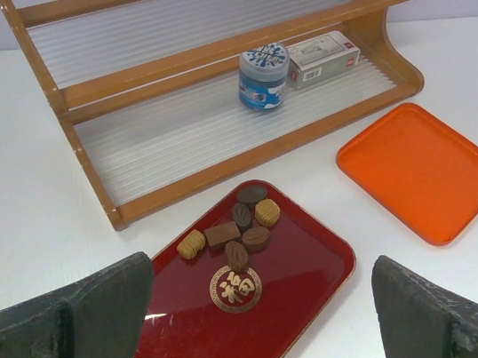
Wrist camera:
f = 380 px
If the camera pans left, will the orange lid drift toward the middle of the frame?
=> no
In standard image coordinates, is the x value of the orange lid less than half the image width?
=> no
